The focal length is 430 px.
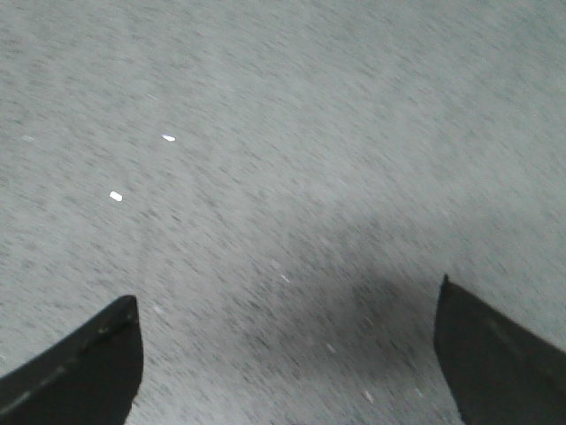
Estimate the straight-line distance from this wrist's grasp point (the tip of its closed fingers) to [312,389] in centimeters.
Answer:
17.4

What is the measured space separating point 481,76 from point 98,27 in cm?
31.5

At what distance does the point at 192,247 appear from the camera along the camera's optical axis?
0.981 ft

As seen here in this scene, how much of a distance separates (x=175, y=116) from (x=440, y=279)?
22.6cm

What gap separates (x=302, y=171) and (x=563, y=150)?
199 mm

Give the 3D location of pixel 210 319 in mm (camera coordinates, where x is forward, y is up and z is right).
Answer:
(282, -76, -45)

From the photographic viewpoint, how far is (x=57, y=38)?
35.7 cm

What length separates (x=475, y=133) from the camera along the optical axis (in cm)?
33.6

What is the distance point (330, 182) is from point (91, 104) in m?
0.192

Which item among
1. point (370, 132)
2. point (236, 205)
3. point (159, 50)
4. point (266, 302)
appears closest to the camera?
point (266, 302)

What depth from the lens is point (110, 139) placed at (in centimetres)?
32.6

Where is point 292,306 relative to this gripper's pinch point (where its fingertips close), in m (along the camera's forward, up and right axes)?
(0.170, -0.037, 0.005)

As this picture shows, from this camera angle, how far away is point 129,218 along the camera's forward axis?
30.5cm

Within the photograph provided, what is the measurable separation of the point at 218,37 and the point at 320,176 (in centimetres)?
14.8

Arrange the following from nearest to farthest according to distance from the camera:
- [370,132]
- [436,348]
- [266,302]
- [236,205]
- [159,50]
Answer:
[436,348] → [266,302] → [236,205] → [370,132] → [159,50]

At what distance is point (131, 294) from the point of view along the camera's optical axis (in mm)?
292

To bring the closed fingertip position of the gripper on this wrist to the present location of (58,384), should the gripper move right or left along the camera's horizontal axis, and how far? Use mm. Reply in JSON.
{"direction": "left", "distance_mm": 41}

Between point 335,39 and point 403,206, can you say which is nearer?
point 403,206

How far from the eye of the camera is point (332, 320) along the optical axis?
0.284m

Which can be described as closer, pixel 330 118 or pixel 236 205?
pixel 236 205

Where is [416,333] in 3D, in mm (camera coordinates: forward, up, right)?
(283, -85, 88)

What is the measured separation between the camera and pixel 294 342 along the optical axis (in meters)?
0.279

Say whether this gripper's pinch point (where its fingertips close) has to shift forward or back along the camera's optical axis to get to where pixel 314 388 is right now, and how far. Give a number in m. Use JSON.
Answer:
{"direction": "forward", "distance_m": 0.153}

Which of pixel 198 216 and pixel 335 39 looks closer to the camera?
pixel 198 216

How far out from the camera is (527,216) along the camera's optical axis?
1.028ft

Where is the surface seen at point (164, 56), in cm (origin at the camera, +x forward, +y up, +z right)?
(35.3, 11.8, -9.4)

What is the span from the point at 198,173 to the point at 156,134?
4.6 cm
